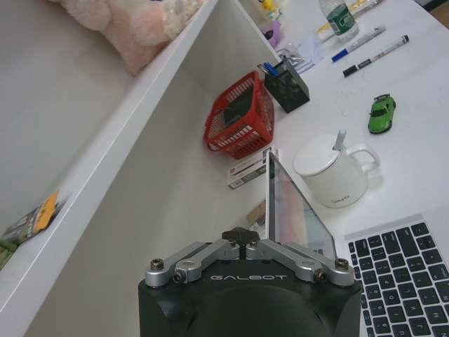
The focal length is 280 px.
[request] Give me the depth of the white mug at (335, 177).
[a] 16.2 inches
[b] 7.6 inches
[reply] a
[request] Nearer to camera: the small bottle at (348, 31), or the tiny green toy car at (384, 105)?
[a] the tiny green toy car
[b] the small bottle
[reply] a
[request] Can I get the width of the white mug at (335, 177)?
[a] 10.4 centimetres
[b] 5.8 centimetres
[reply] a
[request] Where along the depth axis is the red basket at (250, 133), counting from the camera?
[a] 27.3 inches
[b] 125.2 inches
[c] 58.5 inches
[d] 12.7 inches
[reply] a
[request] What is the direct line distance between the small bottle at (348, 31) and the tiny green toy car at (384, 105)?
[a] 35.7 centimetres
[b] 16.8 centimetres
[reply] a
